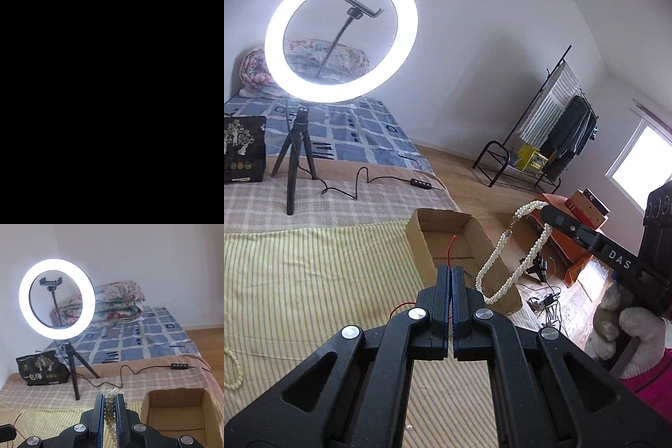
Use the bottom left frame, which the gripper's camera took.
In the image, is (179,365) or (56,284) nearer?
(56,284)

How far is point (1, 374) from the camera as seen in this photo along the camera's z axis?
66.3 cm

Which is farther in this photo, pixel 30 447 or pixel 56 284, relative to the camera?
pixel 56 284

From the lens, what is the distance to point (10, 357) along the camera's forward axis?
760 millimetres

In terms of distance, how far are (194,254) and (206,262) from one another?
16.8 centimetres

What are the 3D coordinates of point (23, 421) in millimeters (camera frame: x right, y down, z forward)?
(-313, 290, 408)

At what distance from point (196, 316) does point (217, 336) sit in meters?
0.331

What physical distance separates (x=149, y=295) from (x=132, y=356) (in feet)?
3.467

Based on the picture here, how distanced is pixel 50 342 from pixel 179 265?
148.1 centimetres

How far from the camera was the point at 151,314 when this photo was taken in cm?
135.5

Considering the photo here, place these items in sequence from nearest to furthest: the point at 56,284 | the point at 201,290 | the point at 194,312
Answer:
the point at 56,284
the point at 201,290
the point at 194,312

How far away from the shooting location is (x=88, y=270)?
1578 mm

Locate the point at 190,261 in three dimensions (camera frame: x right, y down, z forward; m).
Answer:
(0.828, -0.835, 1.347)

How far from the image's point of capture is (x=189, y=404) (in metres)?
0.349

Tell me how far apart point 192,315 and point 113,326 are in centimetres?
98.9

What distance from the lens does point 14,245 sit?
2.698 ft

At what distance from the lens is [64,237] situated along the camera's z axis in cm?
144.0

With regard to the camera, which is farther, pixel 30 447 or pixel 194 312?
pixel 194 312

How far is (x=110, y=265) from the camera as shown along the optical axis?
1520 mm

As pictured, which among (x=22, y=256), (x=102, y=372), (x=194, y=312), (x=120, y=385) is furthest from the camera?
(x=194, y=312)

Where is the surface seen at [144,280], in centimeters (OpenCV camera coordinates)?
(33.9, -59.9, 153.2)

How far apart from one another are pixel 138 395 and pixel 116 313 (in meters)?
0.845

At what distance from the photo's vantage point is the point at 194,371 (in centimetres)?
48.7
